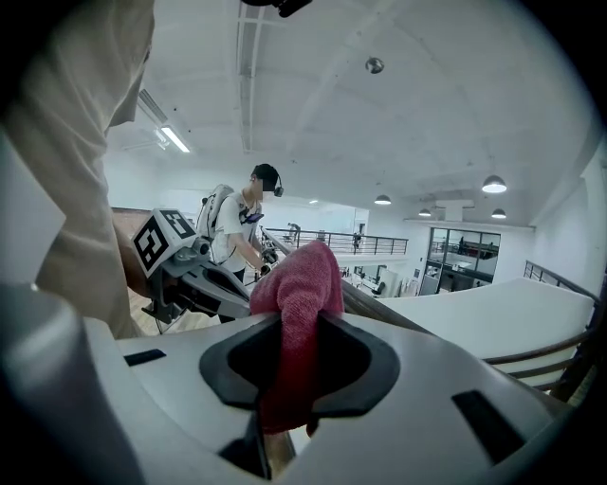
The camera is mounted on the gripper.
From the lens, the handrail at [371, 306] is about thirty-three centimetres away.
Seen from the camera, the point at [287, 112] lies at a depth of two hundred fifty-four centimetres.
In camera coordinates, the point at [389, 131] has a depth of two hundred sixty-six centimetres.
In this image, the point at [369, 240] is behind the point at [303, 124] by roughly three hundred forty-three centimetres.
